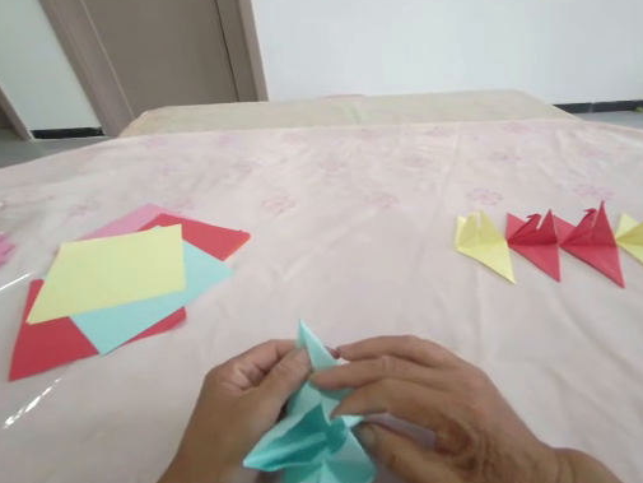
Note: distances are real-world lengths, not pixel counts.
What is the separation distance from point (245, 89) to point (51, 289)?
1.86 meters

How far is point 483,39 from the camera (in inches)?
69.44

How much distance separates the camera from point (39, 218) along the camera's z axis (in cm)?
57.9

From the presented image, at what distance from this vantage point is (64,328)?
419 mm

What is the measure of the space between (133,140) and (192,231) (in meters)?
0.44

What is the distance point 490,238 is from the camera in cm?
48.3

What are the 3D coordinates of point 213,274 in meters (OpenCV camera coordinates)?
(-0.122, 0.044, 0.468)

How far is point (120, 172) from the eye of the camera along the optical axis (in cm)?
68.1

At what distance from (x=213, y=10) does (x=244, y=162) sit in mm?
1564

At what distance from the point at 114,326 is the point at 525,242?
44.8 centimetres

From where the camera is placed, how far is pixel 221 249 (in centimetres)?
50.2

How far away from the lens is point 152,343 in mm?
403

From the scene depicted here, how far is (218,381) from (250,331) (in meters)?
0.11

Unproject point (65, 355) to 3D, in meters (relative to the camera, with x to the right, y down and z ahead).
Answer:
(-0.231, 0.129, 0.397)

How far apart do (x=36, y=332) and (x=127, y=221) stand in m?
0.20

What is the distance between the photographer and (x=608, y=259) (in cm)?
45.0

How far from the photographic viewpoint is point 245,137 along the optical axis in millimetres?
778

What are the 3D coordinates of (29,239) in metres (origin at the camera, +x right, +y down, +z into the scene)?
(-0.390, -0.006, 0.538)
